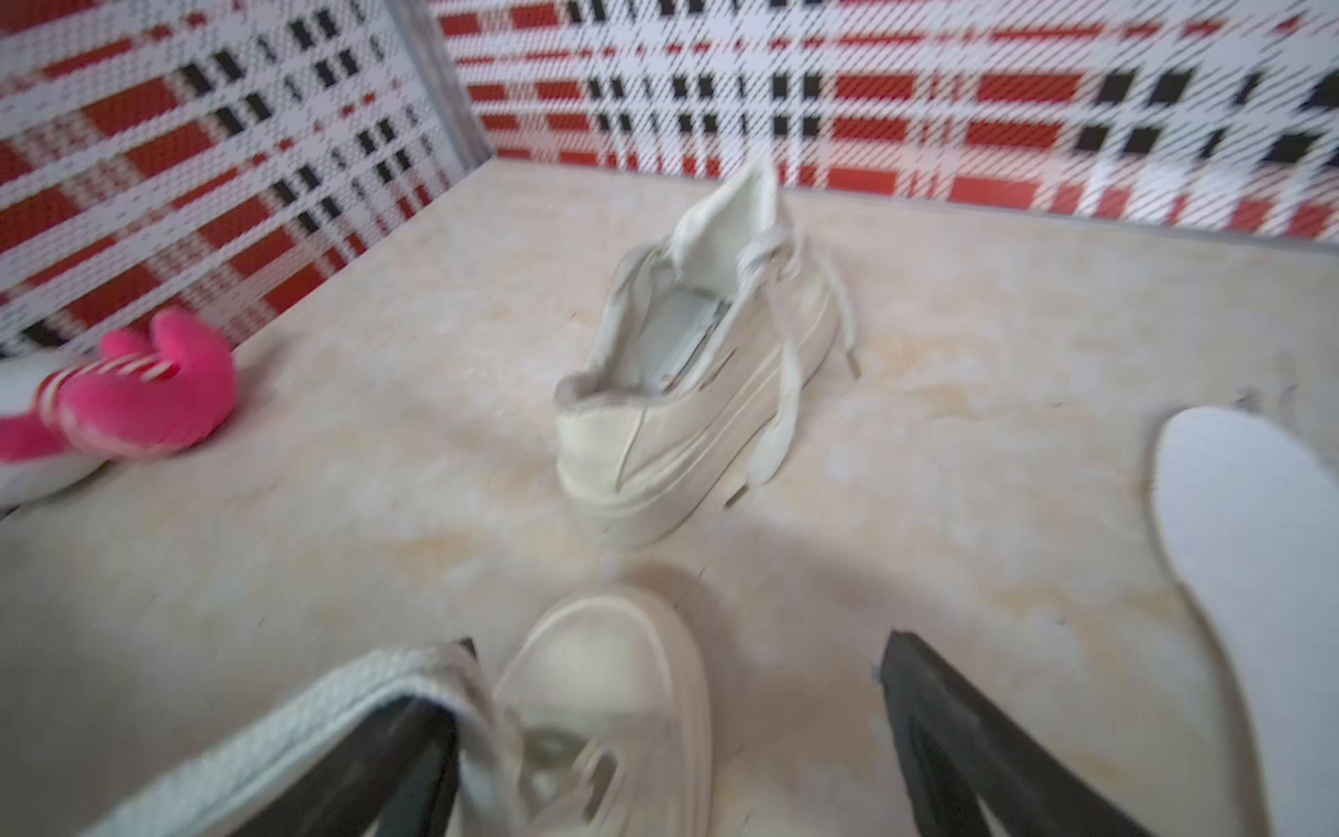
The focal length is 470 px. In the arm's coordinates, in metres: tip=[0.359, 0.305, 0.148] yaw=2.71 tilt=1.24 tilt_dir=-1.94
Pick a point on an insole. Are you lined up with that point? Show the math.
Insole: at (1220, 527)
Spot straight below the gripper: (730, 789)
Error right in the image ≈ 0.226 m
Error up in the image ≈ 0.084 m
Image right, in the arm's axes = (cos(yaw), sin(yaw)) = (cos(2.71), sin(2.71)) = (-0.908, 0.418)
Image up, in the arm's axes = (-sin(yaw), cos(yaw)) = (-0.418, -0.908)
Move = error right × image right + error up × image up = 0.226 × (-0.908, 0.418) + 0.084 × (-0.418, -0.908) = (-0.240, 0.018) m
New position = tip + move = (0.359, 0.305) + (-0.240, 0.018) = (0.119, 0.323) m
Length of the move = √((-0.240)² + 0.018²) = 0.241 m
Lined up (within 0.02 m)? 0.241 ≥ 0.02, so no
